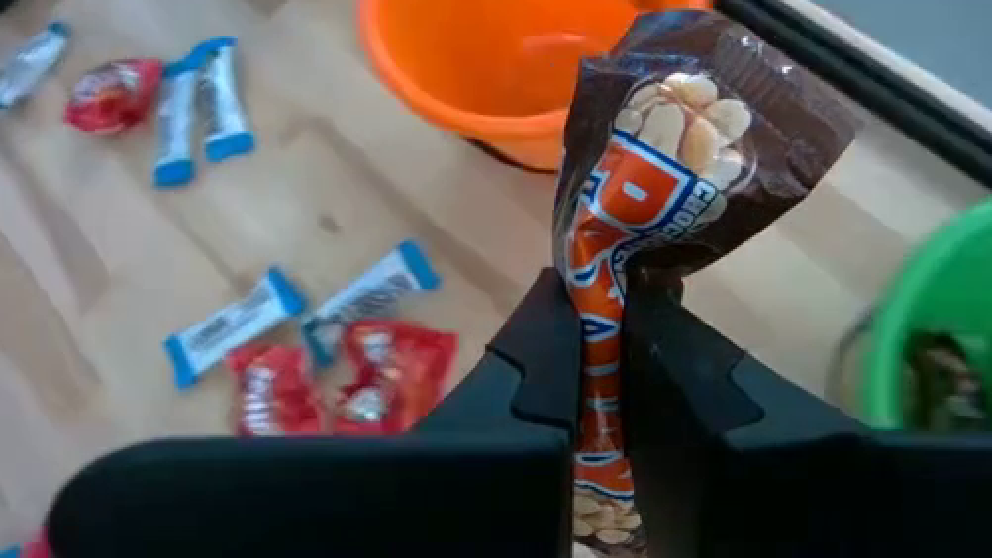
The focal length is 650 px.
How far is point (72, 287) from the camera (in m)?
0.438
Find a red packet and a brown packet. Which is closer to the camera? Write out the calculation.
Red packet: pixel (115, 92), depth ≈ 46.0 cm
Brown packet: pixel (705, 133), depth ≈ 8.9 cm
Comparison: 8.9 < 46.0
Closer to the camera: brown packet
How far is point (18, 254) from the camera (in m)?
0.454
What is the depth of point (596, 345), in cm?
9.0
